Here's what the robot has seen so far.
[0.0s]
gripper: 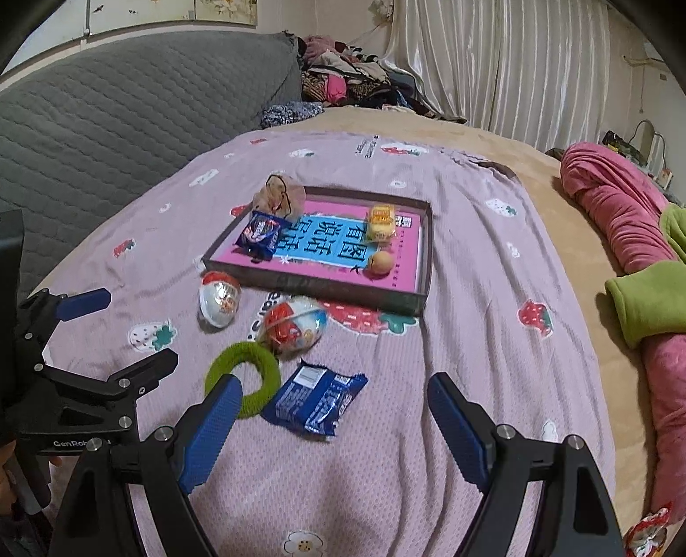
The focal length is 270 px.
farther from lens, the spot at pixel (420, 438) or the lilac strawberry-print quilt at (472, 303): The lilac strawberry-print quilt at (472, 303)
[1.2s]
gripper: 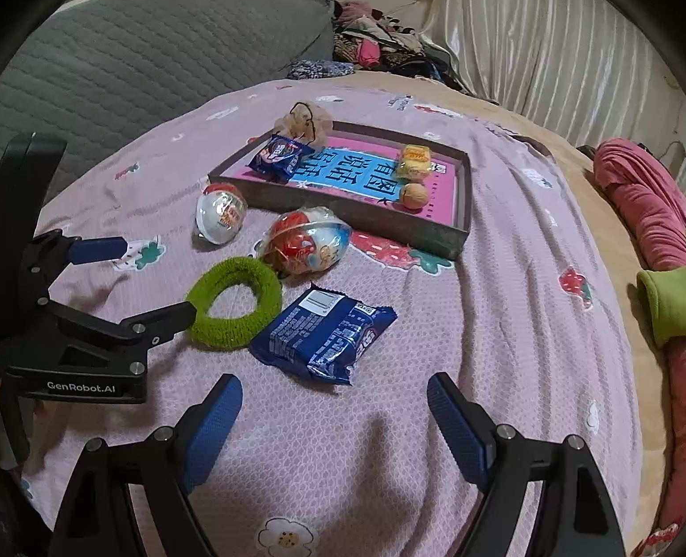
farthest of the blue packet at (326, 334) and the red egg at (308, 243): The red egg
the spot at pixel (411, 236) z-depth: 10.2 in
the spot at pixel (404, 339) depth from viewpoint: 7.2 in
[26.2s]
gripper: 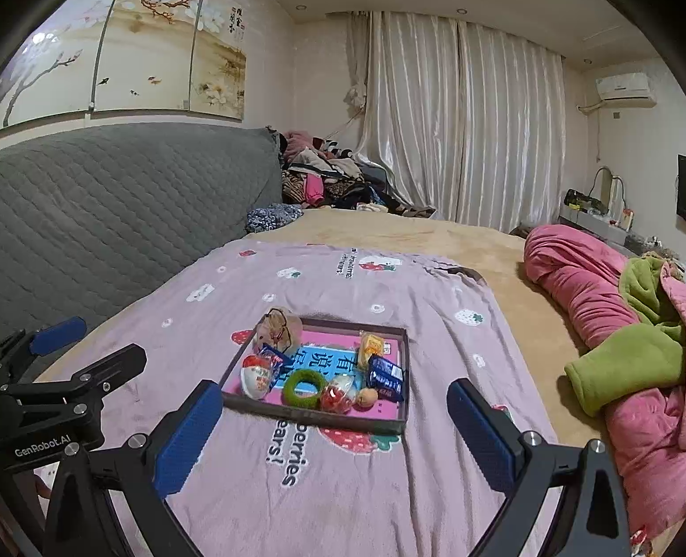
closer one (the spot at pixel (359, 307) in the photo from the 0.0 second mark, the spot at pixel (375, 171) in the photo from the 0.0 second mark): The spot at pixel (359, 307) in the photo from the 0.0 second mark
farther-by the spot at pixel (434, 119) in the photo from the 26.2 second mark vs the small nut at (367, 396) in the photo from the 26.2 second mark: 71.5 in
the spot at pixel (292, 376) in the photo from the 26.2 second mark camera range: 16.9 in
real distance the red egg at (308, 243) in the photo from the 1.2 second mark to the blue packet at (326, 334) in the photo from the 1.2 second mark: 2.8 in
